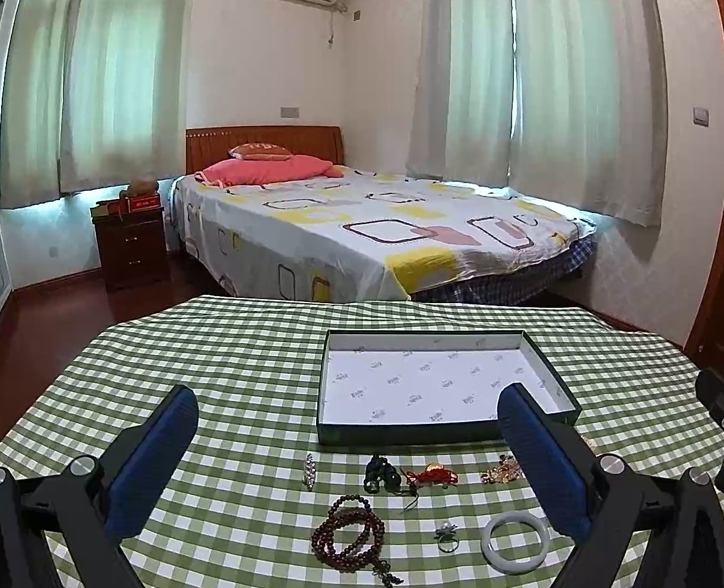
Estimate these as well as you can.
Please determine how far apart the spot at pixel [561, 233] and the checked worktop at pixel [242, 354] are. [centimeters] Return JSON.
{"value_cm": 142}
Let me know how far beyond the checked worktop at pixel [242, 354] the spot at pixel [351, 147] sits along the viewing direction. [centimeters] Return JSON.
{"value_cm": 242}
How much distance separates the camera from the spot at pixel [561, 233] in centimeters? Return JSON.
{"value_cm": 141}
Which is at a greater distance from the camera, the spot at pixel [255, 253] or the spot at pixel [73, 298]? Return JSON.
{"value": "spot at pixel [73, 298]"}
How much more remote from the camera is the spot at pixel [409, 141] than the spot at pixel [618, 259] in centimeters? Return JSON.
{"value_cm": 94}
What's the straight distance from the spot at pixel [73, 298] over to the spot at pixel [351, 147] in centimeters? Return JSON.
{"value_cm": 249}
